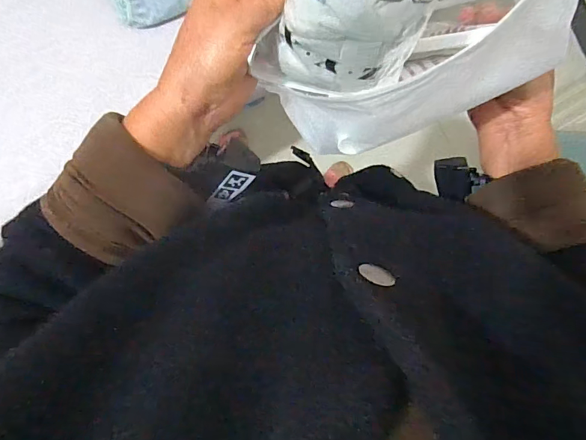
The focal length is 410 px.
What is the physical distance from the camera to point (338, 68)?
256mm

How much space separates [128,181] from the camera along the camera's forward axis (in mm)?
262

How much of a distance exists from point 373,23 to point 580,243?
9.45 inches

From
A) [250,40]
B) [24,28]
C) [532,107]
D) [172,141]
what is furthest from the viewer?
[24,28]

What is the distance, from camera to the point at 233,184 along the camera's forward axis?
306mm

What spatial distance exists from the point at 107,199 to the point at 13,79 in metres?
0.582

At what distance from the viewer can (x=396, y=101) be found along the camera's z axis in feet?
0.767

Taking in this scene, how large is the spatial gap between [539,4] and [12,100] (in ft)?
2.546

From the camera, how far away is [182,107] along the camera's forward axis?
248 millimetres

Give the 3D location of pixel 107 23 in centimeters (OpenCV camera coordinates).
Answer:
(-33.6, -35.7, 69.8)

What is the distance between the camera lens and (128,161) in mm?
260

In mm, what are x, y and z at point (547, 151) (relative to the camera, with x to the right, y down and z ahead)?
(211, -60, 351)

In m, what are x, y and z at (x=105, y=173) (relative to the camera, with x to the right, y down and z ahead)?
(-0.121, -0.031, 0.257)

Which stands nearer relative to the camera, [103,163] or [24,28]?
[103,163]

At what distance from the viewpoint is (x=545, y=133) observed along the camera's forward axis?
13.79 inches

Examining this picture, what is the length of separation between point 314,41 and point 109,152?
148 millimetres

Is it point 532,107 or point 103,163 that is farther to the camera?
point 532,107

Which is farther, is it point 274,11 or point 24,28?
point 24,28

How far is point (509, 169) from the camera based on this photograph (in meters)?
0.363

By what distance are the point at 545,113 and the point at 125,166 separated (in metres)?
0.334

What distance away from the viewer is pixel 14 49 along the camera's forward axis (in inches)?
25.20

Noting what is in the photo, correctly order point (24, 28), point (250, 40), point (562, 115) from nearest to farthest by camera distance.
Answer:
point (250, 40) < point (24, 28) < point (562, 115)

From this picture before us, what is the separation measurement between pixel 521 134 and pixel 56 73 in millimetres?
718
